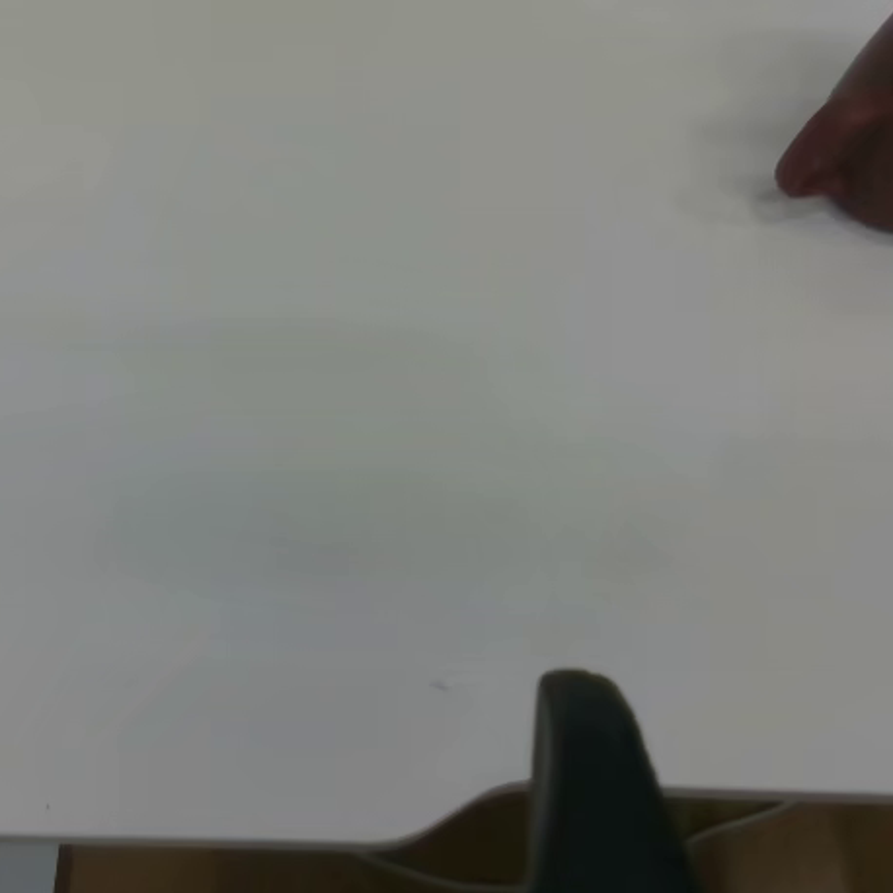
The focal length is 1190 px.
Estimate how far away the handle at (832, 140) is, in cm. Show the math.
True size ≈ 5.7 cm
Opposite edges: (797, 196), (865, 92)
Size in the image = √((865 - 797)² + (196 - 92)²) = 124 px
Distance = focal length × true size / size in the image = 1190 × 5.7 / 124 = 54.7 cm
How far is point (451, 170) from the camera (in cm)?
59.8
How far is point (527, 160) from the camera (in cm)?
60.4
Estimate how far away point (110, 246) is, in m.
0.563
